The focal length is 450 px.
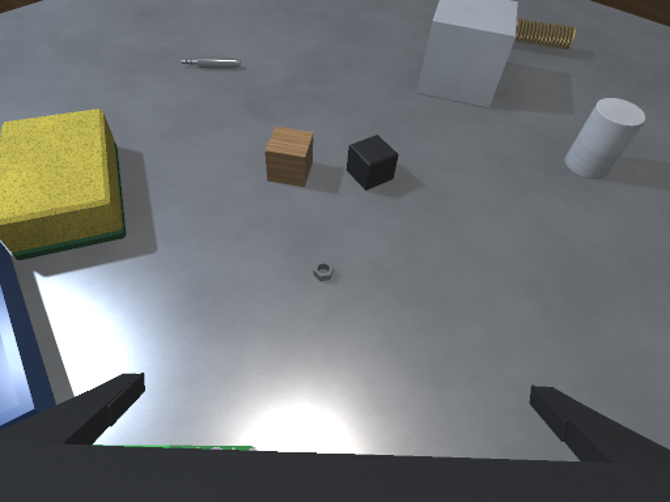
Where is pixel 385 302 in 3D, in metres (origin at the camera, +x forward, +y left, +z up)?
(0.237, -0.027, -0.027)

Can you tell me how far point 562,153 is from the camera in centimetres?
32.6

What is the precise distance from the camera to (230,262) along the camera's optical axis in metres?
0.248

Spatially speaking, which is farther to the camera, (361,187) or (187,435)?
(361,187)

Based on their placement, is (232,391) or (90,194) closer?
(232,391)

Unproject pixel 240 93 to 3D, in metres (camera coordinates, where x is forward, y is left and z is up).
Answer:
(0.349, 0.074, 0.123)

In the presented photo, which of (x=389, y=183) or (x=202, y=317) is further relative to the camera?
(x=389, y=183)

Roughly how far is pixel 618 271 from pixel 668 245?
4.6 cm

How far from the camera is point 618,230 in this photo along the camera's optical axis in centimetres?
28.1

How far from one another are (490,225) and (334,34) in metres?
0.253

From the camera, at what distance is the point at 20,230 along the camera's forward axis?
0.738 ft

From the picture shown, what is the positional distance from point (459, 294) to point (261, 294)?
107 millimetres

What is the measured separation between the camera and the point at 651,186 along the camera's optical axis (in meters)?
0.309

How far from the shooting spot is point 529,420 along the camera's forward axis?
0.203 m

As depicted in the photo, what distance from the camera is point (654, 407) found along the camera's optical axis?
21.0cm

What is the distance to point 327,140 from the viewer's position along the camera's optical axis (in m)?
0.319

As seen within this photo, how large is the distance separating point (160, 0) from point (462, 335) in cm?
43.0
